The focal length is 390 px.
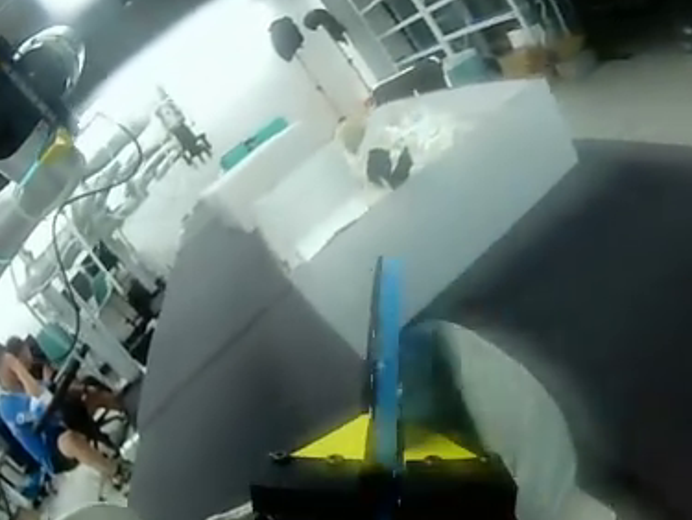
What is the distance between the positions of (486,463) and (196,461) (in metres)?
0.36

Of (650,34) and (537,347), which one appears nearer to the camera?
(537,347)

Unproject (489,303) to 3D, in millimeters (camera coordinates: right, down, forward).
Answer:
(106, 32, 273)

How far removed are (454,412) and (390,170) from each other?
37.4 cm

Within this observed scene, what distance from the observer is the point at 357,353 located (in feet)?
1.01

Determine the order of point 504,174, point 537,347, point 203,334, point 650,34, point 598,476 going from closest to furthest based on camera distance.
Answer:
point 598,476 → point 537,347 → point 504,174 → point 203,334 → point 650,34

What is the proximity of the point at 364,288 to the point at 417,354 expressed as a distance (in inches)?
7.03

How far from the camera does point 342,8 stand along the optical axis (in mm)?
4113

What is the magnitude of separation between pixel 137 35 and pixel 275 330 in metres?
4.73

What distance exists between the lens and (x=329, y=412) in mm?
289

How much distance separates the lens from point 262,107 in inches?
163.08

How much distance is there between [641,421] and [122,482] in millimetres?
2903

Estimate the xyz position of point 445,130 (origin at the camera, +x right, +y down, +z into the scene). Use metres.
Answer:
(0.100, -0.136, 0.378)

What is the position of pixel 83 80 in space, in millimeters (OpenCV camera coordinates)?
(-3131, -2096, 3455)

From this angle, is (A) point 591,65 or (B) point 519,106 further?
(A) point 591,65

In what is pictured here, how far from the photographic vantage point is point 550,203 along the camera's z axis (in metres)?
0.31

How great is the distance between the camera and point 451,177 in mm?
293

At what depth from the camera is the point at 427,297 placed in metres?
0.32

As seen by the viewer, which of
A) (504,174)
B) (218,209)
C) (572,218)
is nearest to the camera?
(572,218)

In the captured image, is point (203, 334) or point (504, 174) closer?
point (504, 174)

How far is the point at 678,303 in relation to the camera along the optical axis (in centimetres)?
16.5

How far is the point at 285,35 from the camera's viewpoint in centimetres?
390.2

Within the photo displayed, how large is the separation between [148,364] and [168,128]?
1082 mm
